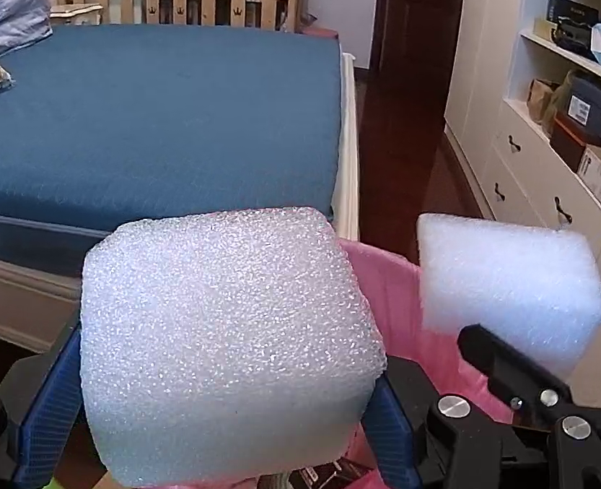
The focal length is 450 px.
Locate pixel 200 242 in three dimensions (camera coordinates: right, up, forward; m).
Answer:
(-0.025, 0.000, 0.111)

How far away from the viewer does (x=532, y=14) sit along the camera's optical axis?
147.6 centimetres

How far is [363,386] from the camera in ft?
0.301

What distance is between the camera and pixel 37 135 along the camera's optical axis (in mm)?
772

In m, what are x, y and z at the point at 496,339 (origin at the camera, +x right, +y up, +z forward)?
(0.079, -0.038, 0.164)

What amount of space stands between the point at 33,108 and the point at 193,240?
1.027 meters

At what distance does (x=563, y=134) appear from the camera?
3.831 ft

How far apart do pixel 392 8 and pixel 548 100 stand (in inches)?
89.51

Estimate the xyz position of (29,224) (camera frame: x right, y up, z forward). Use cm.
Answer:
(-45.1, 2.7, 64.9)

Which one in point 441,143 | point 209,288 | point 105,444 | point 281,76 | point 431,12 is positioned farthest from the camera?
point 431,12

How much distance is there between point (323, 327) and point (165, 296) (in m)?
0.036

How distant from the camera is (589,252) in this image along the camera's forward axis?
17.8 cm

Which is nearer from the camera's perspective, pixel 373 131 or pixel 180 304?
pixel 180 304

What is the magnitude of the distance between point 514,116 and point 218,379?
180.2 cm

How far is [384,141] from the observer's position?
103.35 inches

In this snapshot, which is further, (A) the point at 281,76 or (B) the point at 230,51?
(B) the point at 230,51

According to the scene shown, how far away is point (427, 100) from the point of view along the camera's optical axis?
3466 mm

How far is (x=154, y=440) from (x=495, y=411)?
20.6 centimetres

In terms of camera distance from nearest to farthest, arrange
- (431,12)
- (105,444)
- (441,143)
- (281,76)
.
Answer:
(105,444) < (281,76) < (441,143) < (431,12)

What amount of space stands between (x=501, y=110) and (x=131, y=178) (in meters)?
1.612

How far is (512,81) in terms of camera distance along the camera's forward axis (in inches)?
64.94

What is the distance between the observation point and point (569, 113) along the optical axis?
1155 millimetres

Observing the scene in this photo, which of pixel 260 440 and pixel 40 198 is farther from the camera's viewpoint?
pixel 40 198
